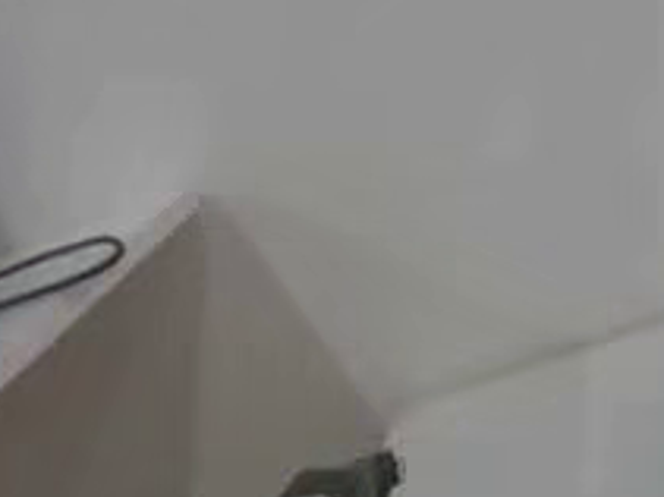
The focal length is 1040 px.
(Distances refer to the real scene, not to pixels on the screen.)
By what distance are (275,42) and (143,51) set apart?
0.088 metres

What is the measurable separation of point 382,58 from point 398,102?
0.097ft

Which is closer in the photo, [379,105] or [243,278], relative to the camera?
[379,105]

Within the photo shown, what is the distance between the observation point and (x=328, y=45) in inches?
26.25

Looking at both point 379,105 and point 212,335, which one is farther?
point 212,335

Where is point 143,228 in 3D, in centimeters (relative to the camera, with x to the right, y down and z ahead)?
(-11.3, -1.3, 68.8)

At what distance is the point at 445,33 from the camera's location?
643 mm

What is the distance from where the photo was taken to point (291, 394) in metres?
0.770

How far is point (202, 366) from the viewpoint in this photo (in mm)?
778

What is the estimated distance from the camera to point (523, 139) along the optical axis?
654mm

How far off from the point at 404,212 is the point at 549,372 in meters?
0.144

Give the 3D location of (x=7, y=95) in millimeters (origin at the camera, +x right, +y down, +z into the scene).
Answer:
(-206, -101, 738)

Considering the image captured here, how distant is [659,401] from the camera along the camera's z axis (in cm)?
58.3

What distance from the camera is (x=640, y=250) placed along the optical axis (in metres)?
0.660

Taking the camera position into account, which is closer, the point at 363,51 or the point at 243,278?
the point at 363,51

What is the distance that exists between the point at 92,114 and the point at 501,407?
1.083 feet

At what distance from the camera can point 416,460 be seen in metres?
0.656

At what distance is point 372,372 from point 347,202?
127mm

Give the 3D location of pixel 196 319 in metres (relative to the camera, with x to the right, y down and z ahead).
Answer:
(-0.090, 0.049, 0.764)

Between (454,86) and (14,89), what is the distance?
0.292m

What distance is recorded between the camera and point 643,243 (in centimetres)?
65.7
